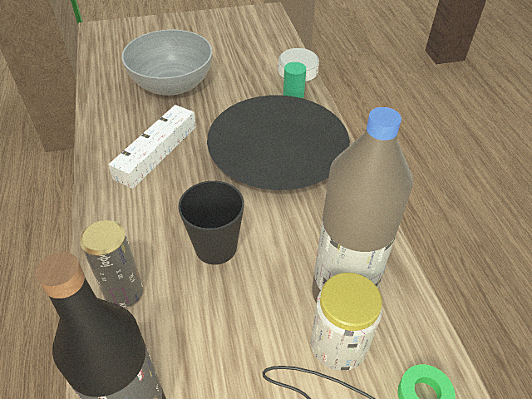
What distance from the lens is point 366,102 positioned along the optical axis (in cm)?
222.7

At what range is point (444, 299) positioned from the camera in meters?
1.555

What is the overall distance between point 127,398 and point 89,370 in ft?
0.239

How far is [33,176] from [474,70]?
80.95 inches

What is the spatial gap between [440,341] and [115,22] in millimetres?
1005

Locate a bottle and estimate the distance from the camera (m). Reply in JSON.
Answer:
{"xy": [96, 337], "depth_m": 0.405}

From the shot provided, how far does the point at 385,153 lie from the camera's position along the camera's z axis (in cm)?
47.4

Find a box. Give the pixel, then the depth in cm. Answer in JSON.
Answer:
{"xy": [152, 146], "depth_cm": 83.7}

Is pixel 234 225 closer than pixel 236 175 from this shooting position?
Yes

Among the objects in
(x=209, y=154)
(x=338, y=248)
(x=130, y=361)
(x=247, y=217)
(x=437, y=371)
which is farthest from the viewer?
(x=209, y=154)

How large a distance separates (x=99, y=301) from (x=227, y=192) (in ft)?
1.037

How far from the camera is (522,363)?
1418mm

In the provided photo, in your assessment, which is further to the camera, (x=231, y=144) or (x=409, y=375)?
(x=231, y=144)

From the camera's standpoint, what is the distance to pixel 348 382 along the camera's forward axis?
609 millimetres

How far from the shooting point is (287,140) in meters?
0.902

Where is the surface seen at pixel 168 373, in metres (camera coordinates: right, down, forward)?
(-0.122, 0.217, 0.614)

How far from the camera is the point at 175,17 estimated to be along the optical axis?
47.46 inches

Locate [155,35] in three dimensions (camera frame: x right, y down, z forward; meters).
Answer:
(-0.231, -0.342, 1.024)

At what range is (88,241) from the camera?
0.583 m
